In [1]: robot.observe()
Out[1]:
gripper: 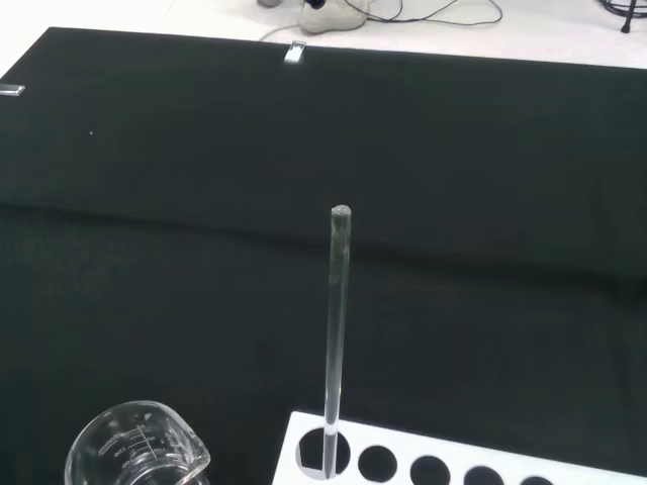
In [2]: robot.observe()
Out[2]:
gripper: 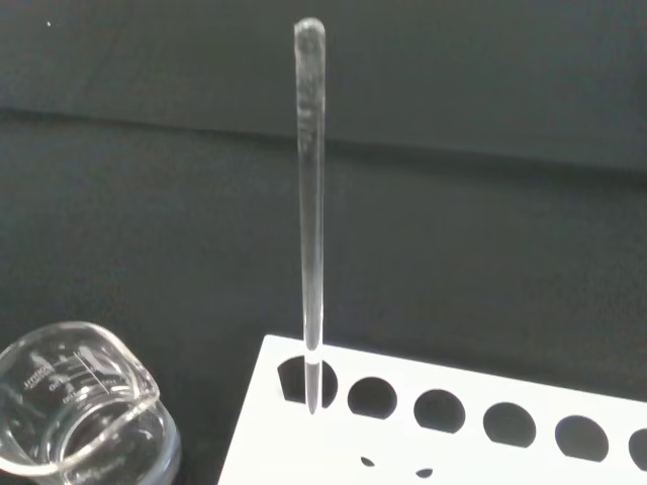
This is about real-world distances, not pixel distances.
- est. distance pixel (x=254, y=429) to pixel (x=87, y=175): 29.0cm
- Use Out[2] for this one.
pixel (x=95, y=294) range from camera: 40.6cm
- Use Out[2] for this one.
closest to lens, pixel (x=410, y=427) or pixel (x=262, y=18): pixel (x=410, y=427)
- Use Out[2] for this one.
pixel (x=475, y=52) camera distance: 53.6cm
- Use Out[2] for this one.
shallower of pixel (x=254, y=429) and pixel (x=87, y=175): pixel (x=254, y=429)
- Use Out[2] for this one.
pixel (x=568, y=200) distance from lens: 43.6cm
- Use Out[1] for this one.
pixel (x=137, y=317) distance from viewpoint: 51.6cm
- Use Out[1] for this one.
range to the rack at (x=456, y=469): 33.6cm
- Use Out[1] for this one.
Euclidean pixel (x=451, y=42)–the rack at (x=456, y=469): 206.2cm
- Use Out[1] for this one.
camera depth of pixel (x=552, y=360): 48.0cm
